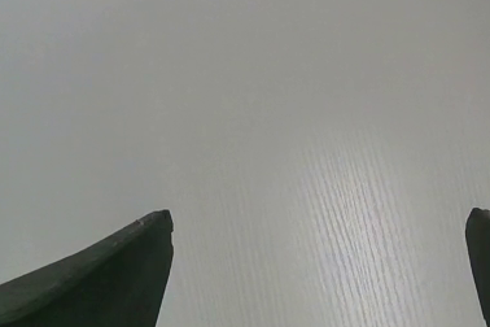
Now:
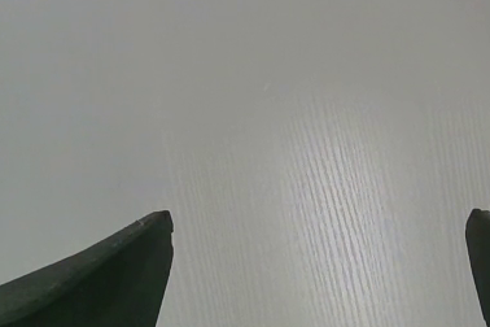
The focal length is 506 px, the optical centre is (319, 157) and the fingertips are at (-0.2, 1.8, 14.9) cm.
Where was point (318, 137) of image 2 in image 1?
[314, 146]
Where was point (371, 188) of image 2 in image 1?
[358, 196]
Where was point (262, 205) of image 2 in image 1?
[253, 211]
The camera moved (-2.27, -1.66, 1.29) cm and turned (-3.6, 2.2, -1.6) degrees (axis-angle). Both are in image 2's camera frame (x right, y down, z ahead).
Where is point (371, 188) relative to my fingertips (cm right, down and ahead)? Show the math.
In image 1: (358, 196)
Lens distortion: small
Corrected for the turn = (358, 196) rotated by (3.6, -2.2, 1.6) degrees = (338, 165)
Parallax in x = 338 - 371 = -33 px
Pixels from centre = 338 - 319 = 19 px
Depth = (focal length · move right - pixels from centre · move ahead) / parallax = (506 · (-2.27) - 19 · 1.29) / (-33) = (-1148.62 - 24.51) / (-33) = -1173.13 / (-33) = 35.5 cm
Right of the camera = (x - centre x) · depth / focal length = (371 - 319) · 35.5 / 506 = 3.6 cm
Down from the camera = (y - centre y) · depth / focal length = (188 - 157) · 35.5 / 506 = 2.2 cm
From the fingertips = (right, down, depth) - fingertips = (3.6, 2.2, 35.5) - (-0.2, 1.8, 14.9) = (3.8, 0.4, 20.6) cm
Would closing now pinch that exact spot? no
